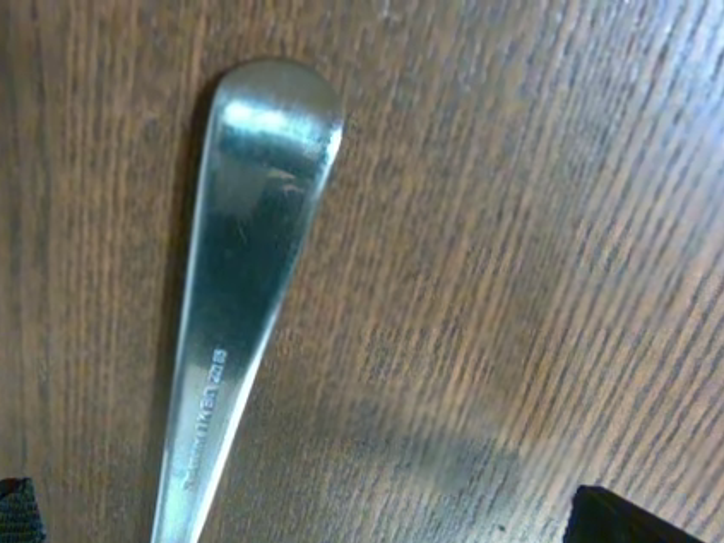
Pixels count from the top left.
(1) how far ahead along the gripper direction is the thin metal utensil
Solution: 1.3 centimeters
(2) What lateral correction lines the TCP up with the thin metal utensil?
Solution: left 0.3 centimeters
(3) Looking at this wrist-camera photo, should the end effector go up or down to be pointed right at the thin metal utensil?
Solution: up
